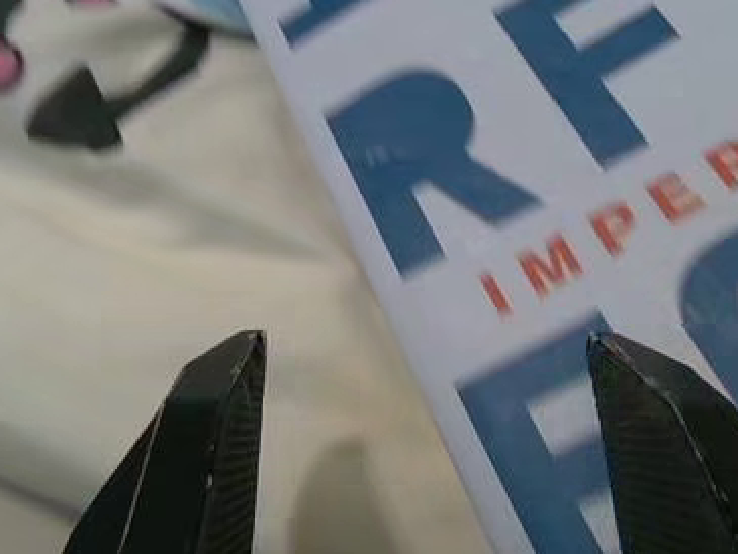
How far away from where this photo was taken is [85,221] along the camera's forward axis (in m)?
0.15

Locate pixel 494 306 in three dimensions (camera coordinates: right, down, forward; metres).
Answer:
(0.019, 0.005, 0.128)

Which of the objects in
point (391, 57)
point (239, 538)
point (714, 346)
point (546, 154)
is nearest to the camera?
point (239, 538)

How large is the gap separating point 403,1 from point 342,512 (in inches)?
3.72

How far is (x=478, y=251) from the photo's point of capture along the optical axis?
13.2 cm

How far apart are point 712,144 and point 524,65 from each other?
0.04 metres

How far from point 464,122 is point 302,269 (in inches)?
1.48

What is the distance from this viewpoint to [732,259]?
0.12m

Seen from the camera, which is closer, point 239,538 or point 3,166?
point 239,538

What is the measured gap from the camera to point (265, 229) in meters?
0.15

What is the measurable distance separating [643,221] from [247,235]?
2.61 inches

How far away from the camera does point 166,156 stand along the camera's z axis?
15.4cm

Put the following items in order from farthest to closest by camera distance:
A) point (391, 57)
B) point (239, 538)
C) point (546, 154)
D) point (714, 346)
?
point (391, 57), point (546, 154), point (714, 346), point (239, 538)

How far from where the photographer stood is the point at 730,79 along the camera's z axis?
0.13 meters

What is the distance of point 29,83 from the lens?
0.16 meters

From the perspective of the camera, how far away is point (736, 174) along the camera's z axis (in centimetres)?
12.0

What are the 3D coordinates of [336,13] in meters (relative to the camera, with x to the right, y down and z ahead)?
(-0.006, -0.052, 0.163)

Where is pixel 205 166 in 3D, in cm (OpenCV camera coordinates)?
(-3.0, -2.0, 15.3)

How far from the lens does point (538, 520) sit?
0.12 meters

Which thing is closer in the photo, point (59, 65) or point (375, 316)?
point (375, 316)

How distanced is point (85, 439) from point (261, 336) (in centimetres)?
4.8

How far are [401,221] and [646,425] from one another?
0.06 meters
